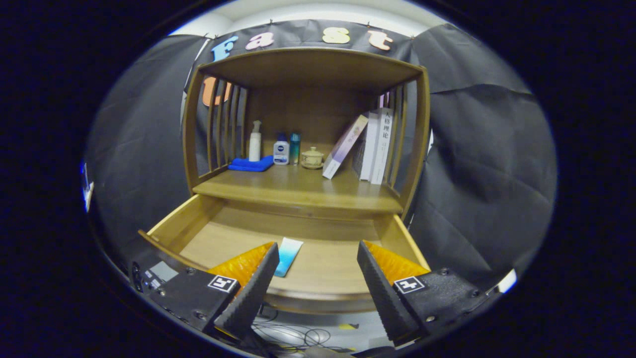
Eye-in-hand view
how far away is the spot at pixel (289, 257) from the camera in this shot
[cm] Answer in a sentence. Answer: It's about 30cm away.
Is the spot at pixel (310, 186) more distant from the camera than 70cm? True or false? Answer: False.
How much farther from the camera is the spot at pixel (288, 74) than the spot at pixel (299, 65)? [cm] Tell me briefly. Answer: About 7cm.
